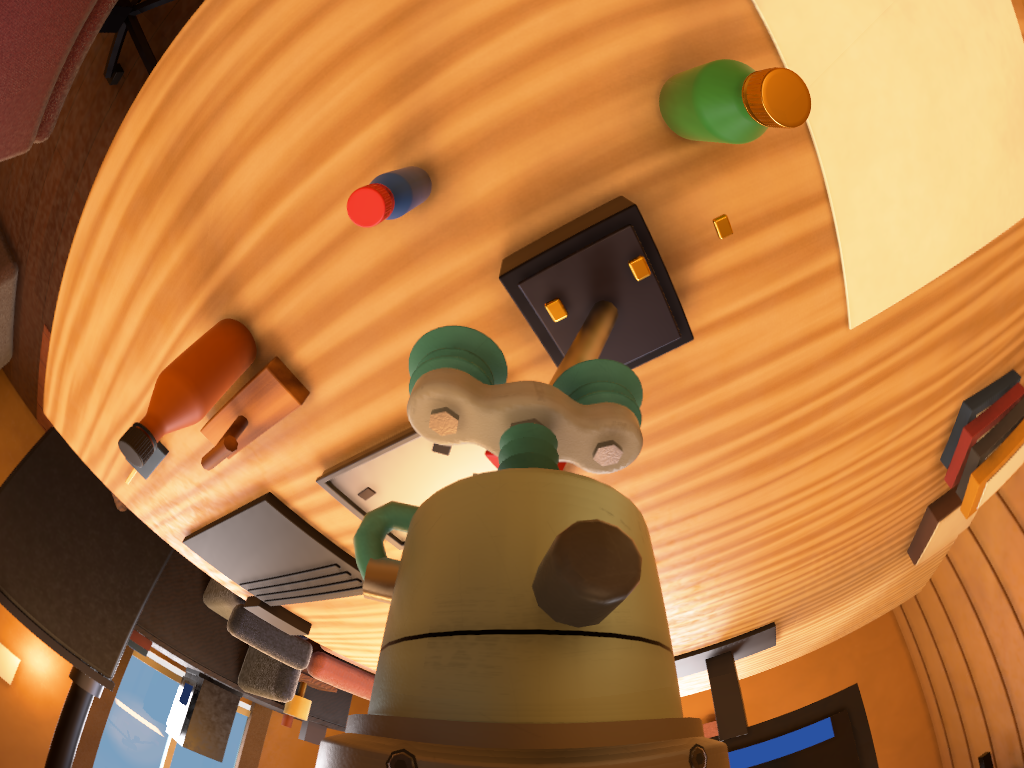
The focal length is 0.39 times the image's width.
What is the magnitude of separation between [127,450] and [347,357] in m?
0.229

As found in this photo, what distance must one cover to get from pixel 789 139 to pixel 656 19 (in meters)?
0.145

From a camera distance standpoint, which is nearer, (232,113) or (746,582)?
(232,113)

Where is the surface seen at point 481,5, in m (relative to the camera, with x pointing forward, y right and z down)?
(0.199, -0.022, -0.272)

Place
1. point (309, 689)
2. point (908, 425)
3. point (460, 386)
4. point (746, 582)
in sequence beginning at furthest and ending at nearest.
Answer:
point (309, 689) > point (746, 582) > point (908, 425) > point (460, 386)

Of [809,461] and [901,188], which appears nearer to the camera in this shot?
[901,188]

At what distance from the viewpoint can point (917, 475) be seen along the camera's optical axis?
467mm

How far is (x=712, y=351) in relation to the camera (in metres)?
0.354

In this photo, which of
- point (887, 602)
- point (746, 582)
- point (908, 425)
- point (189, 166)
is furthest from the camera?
point (887, 602)

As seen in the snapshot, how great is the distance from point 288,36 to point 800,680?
3801 mm

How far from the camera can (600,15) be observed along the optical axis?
20.0cm

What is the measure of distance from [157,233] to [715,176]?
541 mm

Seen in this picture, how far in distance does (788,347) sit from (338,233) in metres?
0.441

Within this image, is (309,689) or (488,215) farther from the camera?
(309,689)

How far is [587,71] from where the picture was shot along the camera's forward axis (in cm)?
22.7

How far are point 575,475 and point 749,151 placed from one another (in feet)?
1.067

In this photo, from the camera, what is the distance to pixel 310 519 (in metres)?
0.538

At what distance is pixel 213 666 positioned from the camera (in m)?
1.809

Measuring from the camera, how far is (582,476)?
2.71 inches

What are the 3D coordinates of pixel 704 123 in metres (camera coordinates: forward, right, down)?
(0.185, 0.114, -0.154)

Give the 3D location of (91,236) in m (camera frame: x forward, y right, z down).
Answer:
(0.281, -0.526, -0.185)

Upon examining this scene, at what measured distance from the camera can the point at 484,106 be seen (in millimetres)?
246

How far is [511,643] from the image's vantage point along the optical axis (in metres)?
0.042
